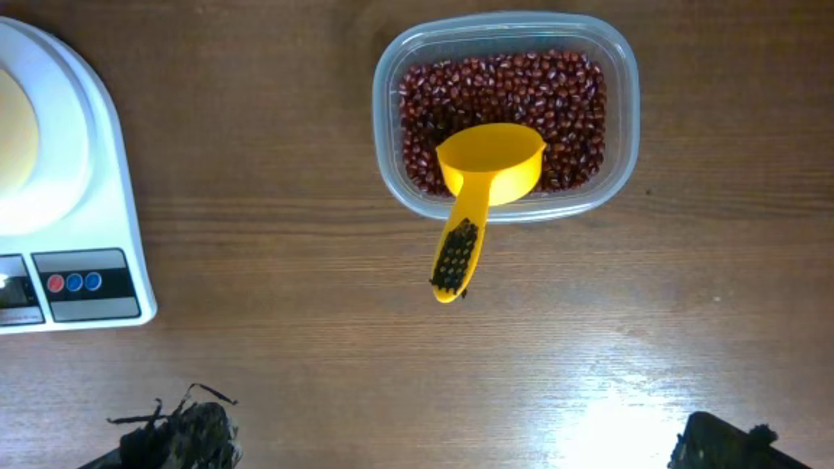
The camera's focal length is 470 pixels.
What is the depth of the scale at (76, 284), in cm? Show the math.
Actual size ≈ 19.9 cm
Edge pixels: (78, 55), (78, 327)
Size in pixels = 327 - 55 = 272 px
Distance = focal length · actual size / size in pixels = 470 · 19.9 / 272 = 34.4 cm
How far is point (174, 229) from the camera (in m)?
0.363
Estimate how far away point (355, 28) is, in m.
0.341
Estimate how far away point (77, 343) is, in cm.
37.7
